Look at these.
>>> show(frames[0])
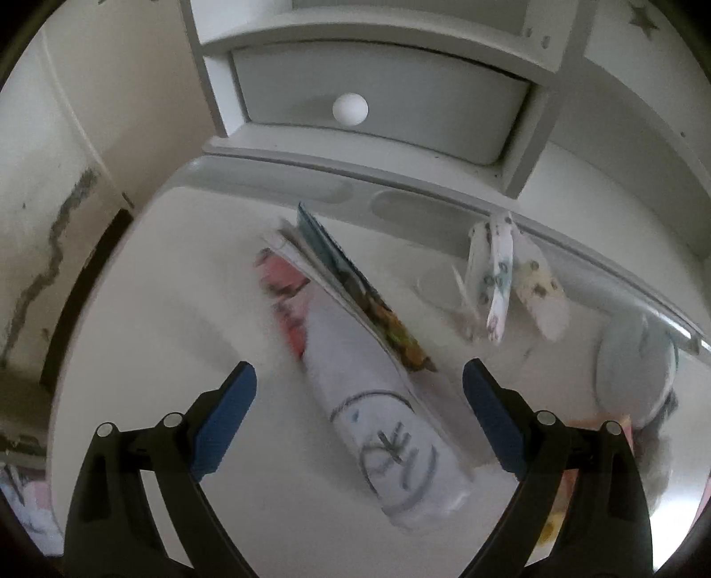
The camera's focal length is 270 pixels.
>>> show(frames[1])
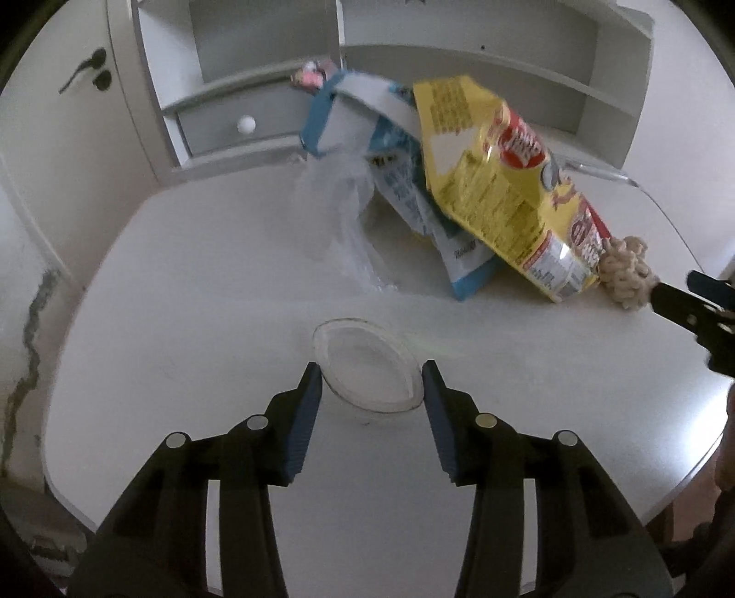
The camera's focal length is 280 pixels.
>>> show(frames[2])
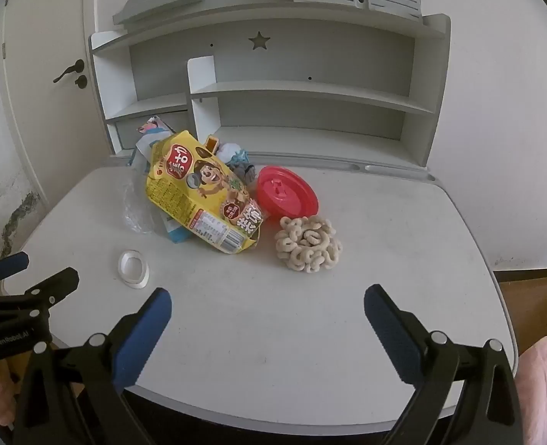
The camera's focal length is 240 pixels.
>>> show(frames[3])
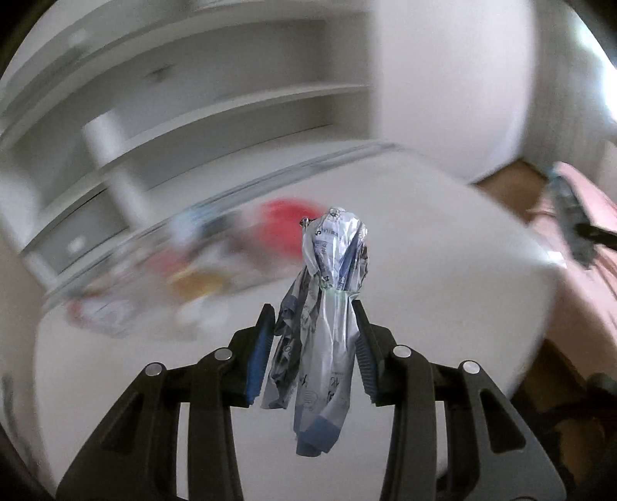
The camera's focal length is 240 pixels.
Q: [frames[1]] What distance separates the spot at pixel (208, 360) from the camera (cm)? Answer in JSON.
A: {"estimate_cm": 14.4}
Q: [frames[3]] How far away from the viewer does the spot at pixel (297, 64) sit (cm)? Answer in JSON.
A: {"estimate_cm": 39.8}
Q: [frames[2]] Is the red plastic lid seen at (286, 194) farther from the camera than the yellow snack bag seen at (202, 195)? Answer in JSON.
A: {"estimate": true}
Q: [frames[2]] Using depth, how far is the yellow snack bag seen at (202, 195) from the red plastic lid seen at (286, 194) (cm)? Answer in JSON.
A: {"estimate_cm": 11.5}
